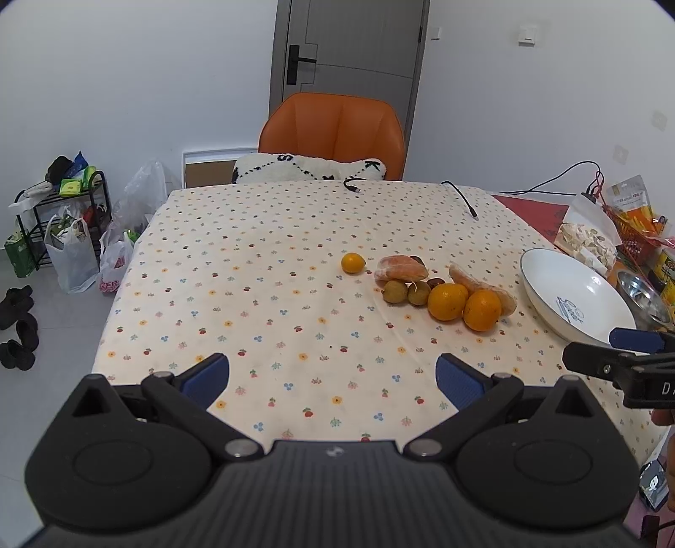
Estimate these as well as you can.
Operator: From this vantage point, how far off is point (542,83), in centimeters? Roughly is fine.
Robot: Point (542,83) sits about 82 centimeters away.
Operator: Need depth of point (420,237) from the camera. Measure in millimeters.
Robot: That's 449 millimeters.
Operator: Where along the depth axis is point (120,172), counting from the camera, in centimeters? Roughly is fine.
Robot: Depth: 141 centimeters.
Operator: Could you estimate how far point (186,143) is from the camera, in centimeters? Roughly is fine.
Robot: Maybe 147 centimeters.
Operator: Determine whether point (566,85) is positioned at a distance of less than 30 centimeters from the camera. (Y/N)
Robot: N
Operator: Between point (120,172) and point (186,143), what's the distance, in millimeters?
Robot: 439 millimeters
